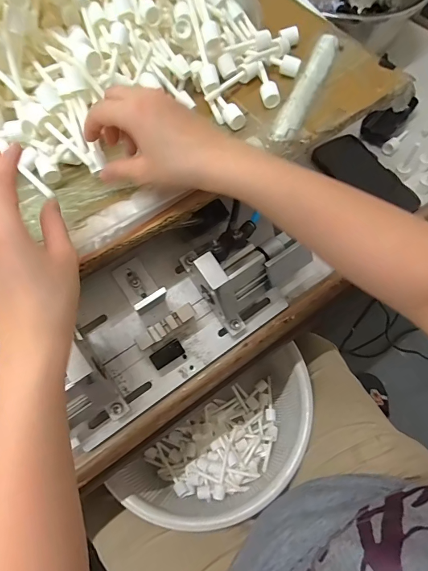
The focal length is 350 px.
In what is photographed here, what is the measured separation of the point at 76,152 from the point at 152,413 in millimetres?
282

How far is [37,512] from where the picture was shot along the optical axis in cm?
21.5

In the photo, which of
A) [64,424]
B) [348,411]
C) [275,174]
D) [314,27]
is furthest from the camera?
[348,411]

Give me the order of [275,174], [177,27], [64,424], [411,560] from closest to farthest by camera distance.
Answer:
[411,560] < [64,424] < [275,174] < [177,27]

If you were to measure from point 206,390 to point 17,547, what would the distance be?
0.789 feet

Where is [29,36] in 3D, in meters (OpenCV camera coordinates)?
(-0.190, -0.255, 0.359)

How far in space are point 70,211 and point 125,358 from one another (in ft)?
0.55

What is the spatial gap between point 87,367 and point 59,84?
10.87 inches

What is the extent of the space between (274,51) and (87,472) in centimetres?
51.6

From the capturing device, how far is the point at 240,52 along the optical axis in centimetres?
40.4

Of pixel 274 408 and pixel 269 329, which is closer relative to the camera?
pixel 269 329

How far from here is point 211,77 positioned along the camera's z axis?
15.03 inches

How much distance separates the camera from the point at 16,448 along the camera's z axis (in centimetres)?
20.7

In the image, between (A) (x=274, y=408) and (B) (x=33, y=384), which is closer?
(B) (x=33, y=384)

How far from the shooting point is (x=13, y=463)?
8.10 inches

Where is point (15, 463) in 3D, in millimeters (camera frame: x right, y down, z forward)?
(-117, 105, 206)

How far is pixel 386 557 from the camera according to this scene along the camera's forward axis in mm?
205

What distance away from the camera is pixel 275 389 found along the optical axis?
2.180ft

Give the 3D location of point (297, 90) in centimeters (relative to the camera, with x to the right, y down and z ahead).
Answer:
(8.9, -20.8, 37.3)

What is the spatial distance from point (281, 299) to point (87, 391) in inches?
9.55

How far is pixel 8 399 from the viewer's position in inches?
8.36

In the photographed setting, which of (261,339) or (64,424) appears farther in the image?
(261,339)

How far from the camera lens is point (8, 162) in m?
0.24
